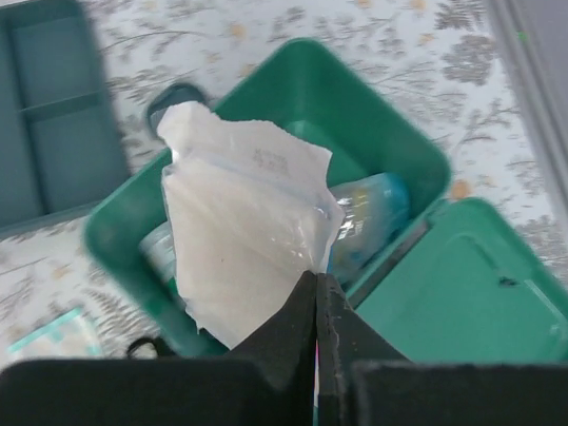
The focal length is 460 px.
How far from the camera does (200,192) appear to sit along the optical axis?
15.7cm

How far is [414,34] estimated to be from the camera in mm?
471

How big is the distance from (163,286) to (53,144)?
0.593 ft

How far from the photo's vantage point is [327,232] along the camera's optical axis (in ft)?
0.493

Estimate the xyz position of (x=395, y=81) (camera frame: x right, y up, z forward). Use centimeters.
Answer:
(11.4, 13.3, 45.8)

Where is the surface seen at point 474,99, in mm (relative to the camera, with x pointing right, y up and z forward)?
(195, 116, 452)

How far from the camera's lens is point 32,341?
0.396 m

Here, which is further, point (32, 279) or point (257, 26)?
point (257, 26)

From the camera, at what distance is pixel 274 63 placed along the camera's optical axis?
33.4 centimetres

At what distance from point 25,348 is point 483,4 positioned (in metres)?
0.554

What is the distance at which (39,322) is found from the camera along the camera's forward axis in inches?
16.03

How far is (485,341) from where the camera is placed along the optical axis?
1.062 feet

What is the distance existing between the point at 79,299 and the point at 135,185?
0.160 m

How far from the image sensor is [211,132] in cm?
16.2

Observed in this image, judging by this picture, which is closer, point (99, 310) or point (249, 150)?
point (249, 150)

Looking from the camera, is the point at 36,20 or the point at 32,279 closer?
the point at 32,279

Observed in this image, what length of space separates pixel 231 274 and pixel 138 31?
1.292 feet

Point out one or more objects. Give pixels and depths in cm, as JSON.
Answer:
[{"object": "open medicine kit", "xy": [334, 85], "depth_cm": 35.5}, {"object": "white pouch", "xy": [239, 215], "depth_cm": 15.5}]
